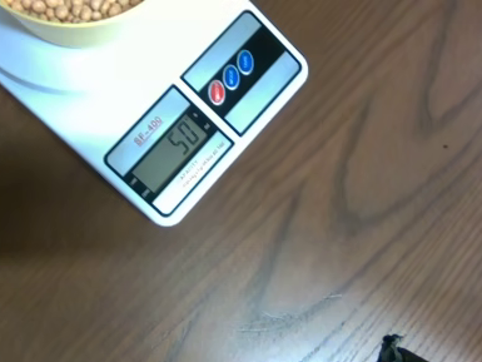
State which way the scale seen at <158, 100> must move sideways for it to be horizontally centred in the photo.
Right

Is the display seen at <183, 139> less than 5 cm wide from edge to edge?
Yes

